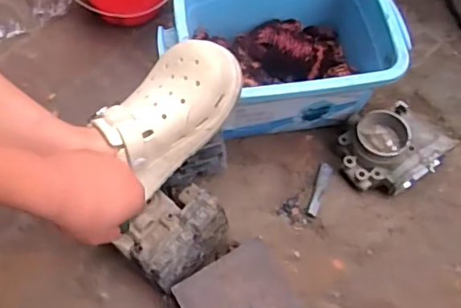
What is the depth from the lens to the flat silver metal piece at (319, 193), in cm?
69.7
